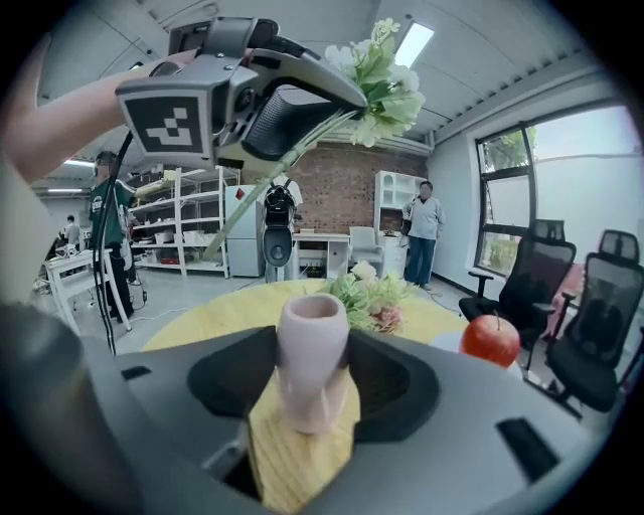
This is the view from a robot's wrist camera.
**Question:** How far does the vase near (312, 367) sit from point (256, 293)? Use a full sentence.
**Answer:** In the real scene, point (256, 293) and the vase near (312, 367) are separated by 0.35 meters, point to point.

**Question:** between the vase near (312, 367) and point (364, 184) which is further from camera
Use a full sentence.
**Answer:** Between the vase near (312, 367) and point (364, 184), the greater distance from the camera belongs to point (364, 184).

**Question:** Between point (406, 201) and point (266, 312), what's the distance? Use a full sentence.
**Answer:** The vector from point (406, 201) to point (266, 312) has a length of 2.95 meters.

